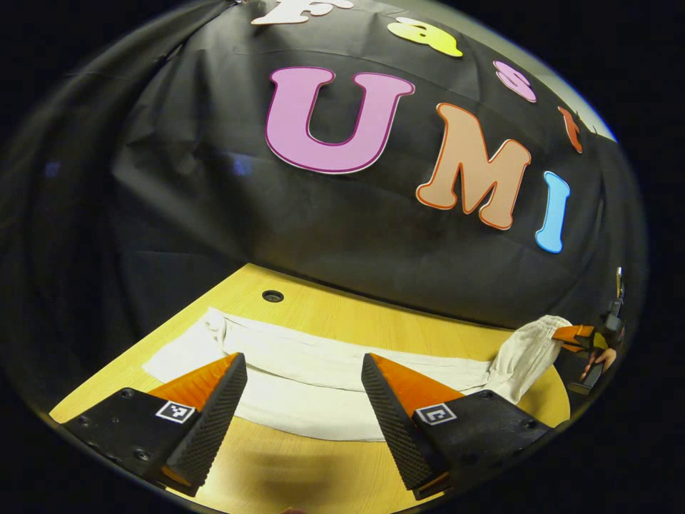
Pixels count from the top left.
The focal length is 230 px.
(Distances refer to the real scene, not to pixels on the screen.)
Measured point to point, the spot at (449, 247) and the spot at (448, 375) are 340 mm apart.
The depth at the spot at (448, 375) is 391 mm.
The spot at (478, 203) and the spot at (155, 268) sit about 903 mm from each other.
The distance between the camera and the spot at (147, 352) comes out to 242 mm.
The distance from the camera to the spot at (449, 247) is 533 mm.
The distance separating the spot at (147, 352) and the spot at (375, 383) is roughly 375 mm.
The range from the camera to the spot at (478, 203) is 474 mm.
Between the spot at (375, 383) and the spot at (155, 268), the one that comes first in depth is the spot at (375, 383).
